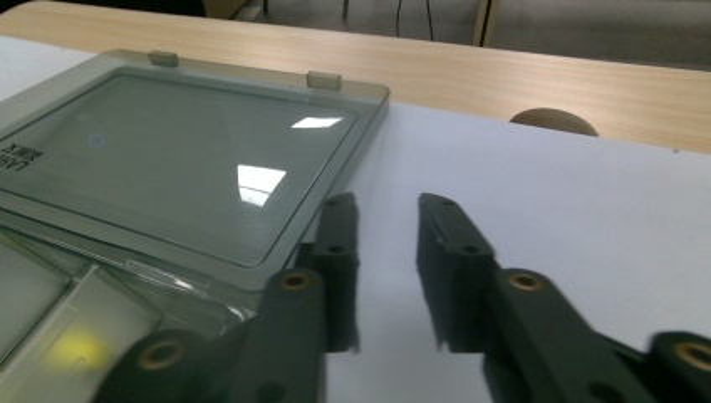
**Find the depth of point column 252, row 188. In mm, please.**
171

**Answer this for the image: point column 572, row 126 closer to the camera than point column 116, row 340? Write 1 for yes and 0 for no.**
0

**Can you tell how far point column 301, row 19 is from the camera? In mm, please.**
1658

